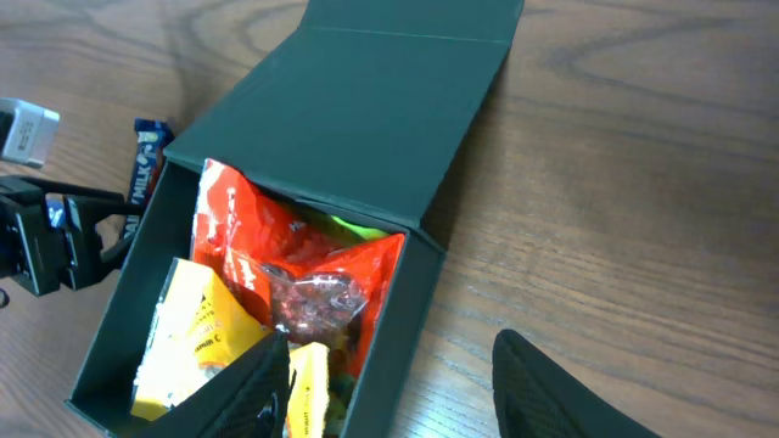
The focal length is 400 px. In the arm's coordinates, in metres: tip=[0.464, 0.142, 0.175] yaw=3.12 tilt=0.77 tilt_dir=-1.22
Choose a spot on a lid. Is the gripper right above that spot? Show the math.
Lid: pixel (338, 125)
Going straight down, the gripper lands at: (478, 341)
Offset right in the image: about -0.078 m
Offset up in the image: about 0.139 m
Image right, in the arm's axes = (cos(yaw), sin(yaw)) = (cos(3.12), sin(3.12)) = (-1.000, 0.022)
Image up, in the arm's axes = (-sin(yaw), cos(yaw)) = (-0.022, -1.000)
Move = offset right * image right + offset up * image up = -0.078 * (-1.000, 0.022) + 0.139 * (-0.022, -1.000) = (0.075, -0.141) m
Target = tip + move = (0.464, 0.142) + (0.075, -0.141) = (0.539, 0.001) m
Distance to move = sqrt(0.075^2 + (-0.141)^2) = 0.160 m
Lined up (within 0.02 m)? 0.160 >= 0.02, so no
